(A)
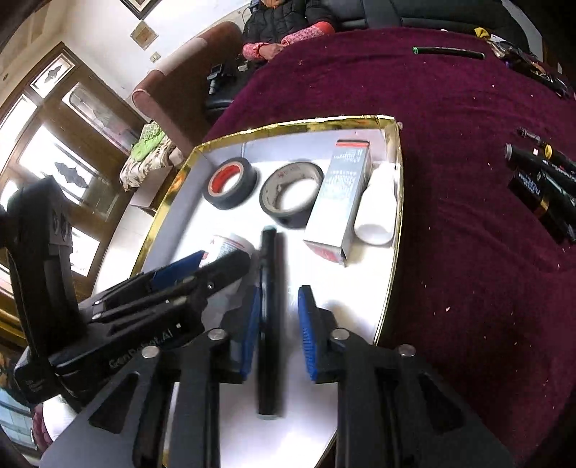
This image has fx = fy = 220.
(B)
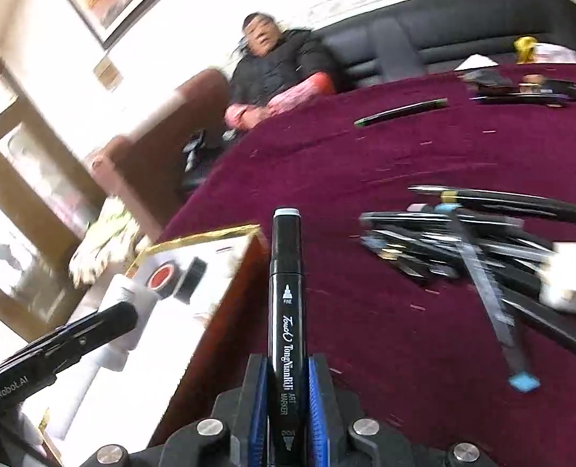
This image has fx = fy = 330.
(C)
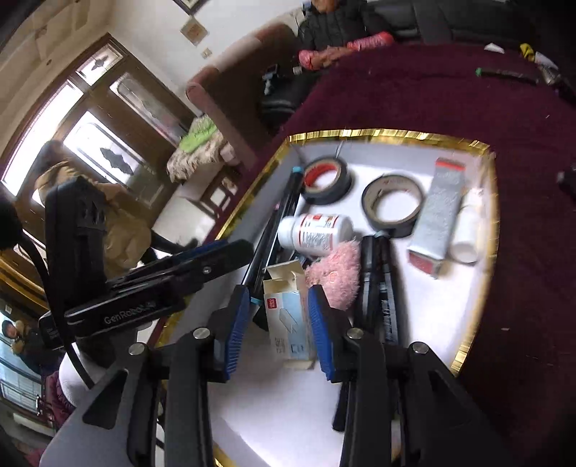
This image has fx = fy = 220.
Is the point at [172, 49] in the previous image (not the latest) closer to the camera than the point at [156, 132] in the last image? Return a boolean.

true

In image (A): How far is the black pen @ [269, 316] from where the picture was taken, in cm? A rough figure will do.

approx. 13 cm

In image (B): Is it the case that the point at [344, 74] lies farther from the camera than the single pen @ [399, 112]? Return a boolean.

true

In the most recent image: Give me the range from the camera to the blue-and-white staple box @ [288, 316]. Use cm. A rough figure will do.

approx. 15 cm

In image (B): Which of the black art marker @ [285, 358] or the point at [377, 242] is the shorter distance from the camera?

the black art marker @ [285, 358]

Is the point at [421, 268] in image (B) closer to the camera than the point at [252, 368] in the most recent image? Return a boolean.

false

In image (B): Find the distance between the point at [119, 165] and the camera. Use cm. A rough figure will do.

approx. 126 cm

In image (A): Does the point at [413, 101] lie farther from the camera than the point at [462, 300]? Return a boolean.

true

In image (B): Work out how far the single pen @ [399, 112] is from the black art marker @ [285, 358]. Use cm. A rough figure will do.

approx. 45 cm

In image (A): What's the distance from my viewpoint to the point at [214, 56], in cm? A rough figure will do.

approx. 101 cm

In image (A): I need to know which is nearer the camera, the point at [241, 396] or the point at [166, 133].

the point at [241, 396]

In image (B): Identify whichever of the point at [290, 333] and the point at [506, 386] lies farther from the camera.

the point at [506, 386]

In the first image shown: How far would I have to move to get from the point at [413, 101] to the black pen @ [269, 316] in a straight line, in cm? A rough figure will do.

approx. 24 cm

